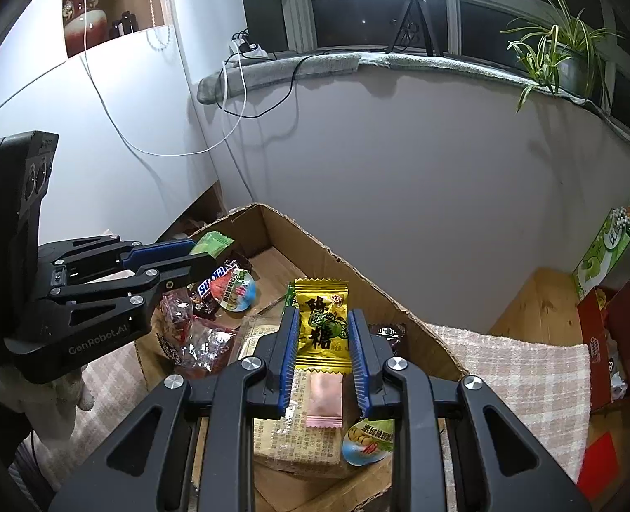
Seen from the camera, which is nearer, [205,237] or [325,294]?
[325,294]

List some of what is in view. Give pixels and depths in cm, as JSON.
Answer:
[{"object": "yellow candy", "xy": [322, 324], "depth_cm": 11.8}]

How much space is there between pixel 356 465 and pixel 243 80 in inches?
25.20

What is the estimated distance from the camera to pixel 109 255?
130mm

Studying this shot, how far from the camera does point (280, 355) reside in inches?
3.34

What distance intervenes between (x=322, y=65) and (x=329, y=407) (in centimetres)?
51.5

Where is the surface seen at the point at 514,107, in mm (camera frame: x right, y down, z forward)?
(354, -263, 287)

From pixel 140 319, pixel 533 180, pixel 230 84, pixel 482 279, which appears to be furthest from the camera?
pixel 482 279

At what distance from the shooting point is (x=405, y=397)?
0.062 m

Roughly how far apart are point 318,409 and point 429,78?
490mm

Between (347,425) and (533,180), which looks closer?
(347,425)

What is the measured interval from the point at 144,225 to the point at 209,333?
48.8 centimetres

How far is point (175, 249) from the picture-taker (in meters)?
0.161

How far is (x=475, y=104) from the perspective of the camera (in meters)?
0.324

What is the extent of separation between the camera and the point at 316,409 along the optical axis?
0.137 m

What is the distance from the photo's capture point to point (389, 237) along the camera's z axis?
62.4cm

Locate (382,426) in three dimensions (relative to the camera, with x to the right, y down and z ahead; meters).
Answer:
(0.039, 0.102, 0.123)

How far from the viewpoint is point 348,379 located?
0.493ft
